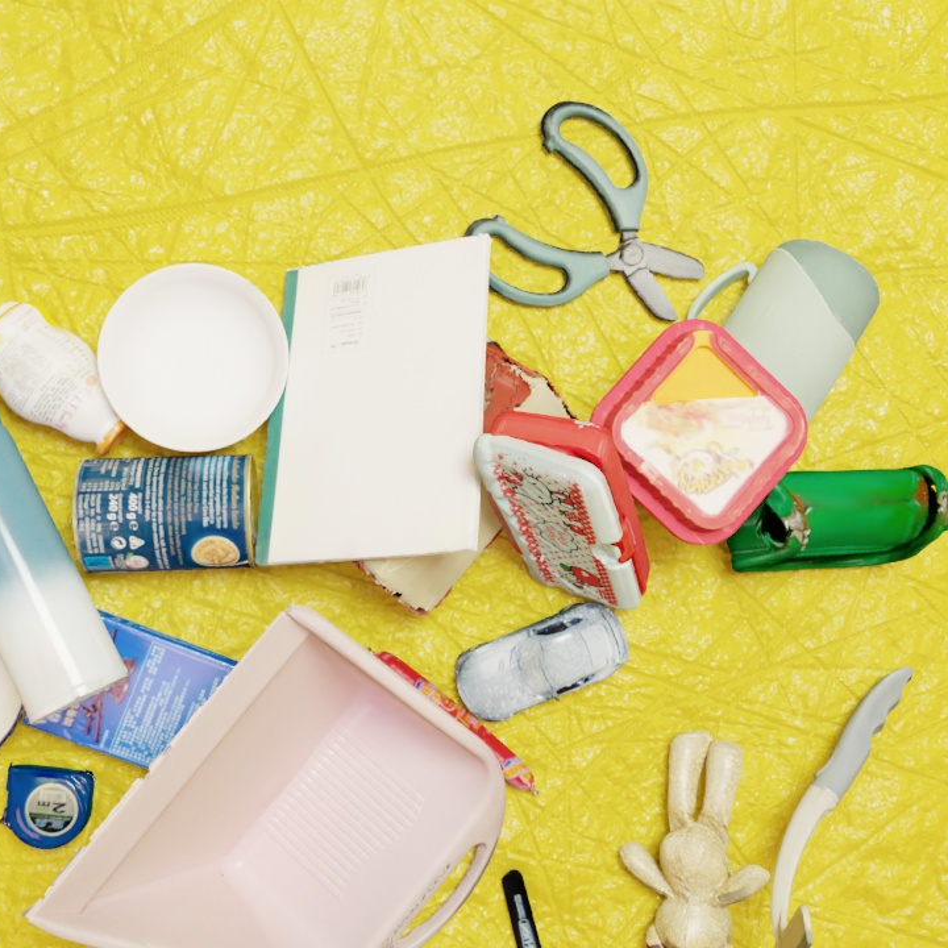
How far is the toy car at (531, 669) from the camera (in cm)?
82.6
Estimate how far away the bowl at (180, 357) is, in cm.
78.6
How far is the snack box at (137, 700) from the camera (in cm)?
80.5
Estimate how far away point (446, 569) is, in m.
0.739
